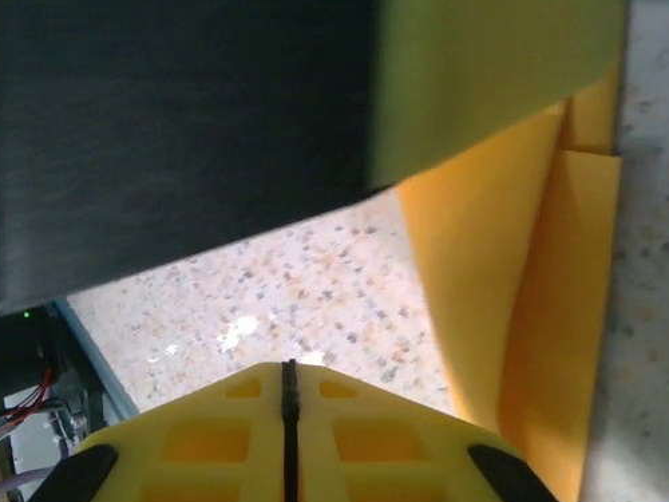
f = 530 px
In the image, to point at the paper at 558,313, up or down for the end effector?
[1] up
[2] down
[1] up

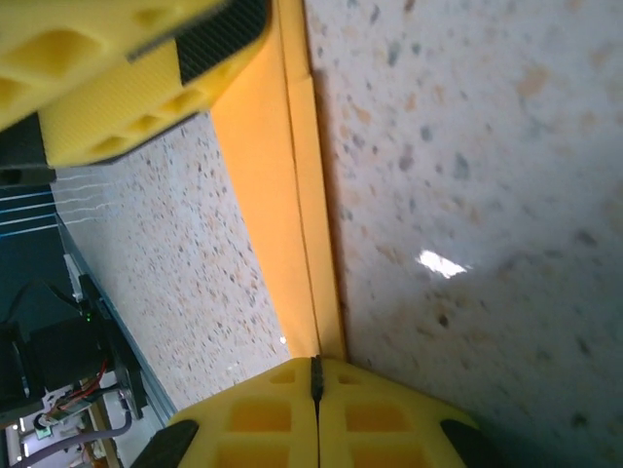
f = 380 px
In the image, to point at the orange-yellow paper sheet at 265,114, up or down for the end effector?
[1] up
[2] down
[1] up

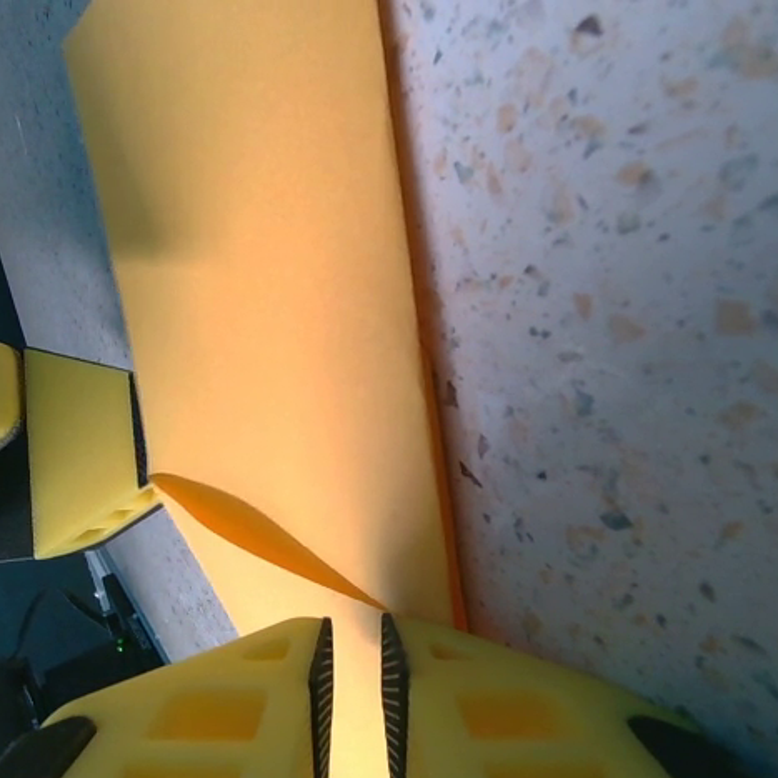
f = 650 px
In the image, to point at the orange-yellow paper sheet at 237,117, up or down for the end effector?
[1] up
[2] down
[1] up

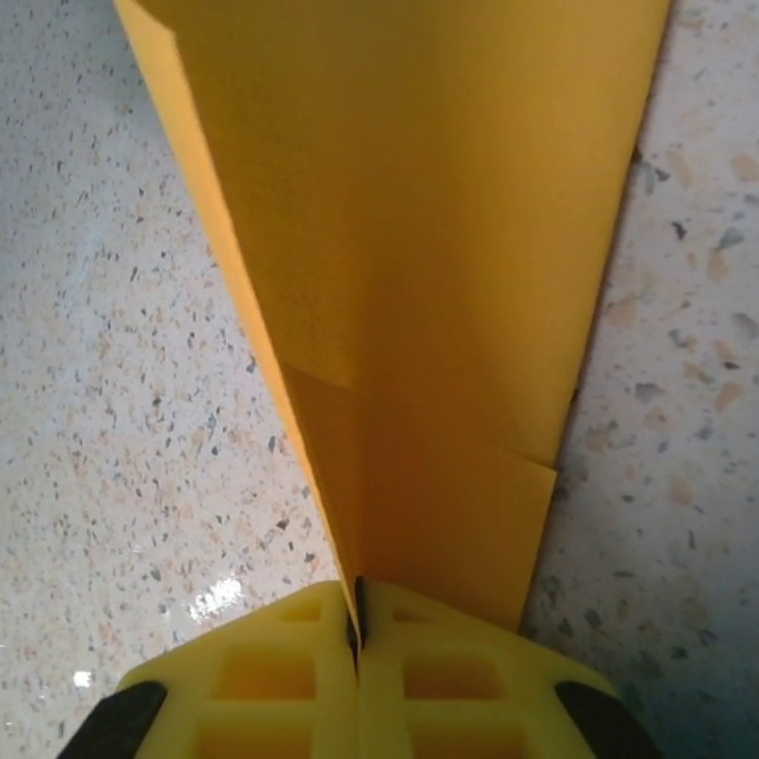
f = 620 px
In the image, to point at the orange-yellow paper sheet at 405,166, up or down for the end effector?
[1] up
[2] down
[1] up

